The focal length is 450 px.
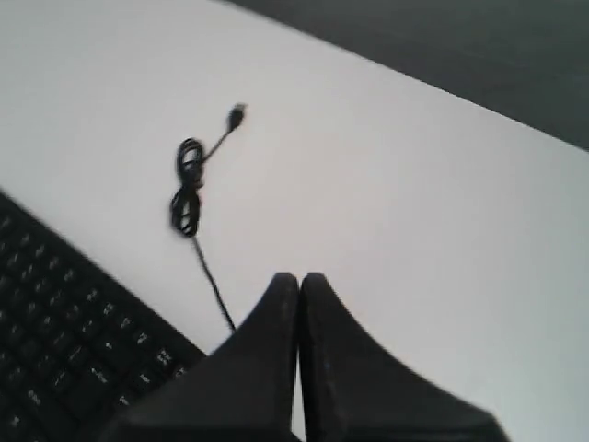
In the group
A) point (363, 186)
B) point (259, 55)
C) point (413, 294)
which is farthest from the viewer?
point (259, 55)

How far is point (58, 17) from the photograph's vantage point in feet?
1.814

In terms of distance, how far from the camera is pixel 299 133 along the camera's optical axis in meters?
0.477

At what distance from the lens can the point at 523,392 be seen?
35.2cm

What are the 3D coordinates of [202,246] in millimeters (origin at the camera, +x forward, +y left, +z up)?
(409, 83, -39)

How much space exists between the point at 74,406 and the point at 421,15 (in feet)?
1.895

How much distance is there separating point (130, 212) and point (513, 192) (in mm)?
369

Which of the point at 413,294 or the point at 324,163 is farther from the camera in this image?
the point at 324,163

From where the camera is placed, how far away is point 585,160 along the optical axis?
18.49 inches

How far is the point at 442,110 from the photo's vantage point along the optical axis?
0.503m

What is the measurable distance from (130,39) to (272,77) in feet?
0.582

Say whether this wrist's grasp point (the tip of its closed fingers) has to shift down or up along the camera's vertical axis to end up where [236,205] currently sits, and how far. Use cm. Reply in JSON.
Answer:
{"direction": "up", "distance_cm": 3.1}

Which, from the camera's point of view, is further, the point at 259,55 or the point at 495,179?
the point at 259,55

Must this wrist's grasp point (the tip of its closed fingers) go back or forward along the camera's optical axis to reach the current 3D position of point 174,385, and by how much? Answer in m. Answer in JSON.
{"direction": "back", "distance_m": 0.057}

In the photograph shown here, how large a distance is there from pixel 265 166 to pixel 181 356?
20.4cm

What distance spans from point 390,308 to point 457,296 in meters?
0.060

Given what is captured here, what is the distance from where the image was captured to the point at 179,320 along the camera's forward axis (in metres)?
0.374

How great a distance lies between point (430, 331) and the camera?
0.376 metres

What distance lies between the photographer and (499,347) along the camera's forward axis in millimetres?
370

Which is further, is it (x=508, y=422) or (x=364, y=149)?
(x=364, y=149)

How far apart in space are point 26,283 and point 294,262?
0.217m

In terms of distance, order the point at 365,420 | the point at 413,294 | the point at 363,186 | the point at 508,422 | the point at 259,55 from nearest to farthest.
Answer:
1. the point at 365,420
2. the point at 508,422
3. the point at 413,294
4. the point at 363,186
5. the point at 259,55

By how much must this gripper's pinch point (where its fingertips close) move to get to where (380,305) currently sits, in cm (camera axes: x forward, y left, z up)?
(26.7, -7.2, -5.4)

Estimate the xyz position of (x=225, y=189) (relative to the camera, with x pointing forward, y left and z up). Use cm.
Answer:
(44.0, 6.6, 1.3)

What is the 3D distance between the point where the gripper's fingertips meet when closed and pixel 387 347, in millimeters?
273

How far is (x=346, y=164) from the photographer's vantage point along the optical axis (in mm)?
461

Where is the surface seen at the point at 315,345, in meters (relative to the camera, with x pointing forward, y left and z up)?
(0.081, -0.004, -0.025)
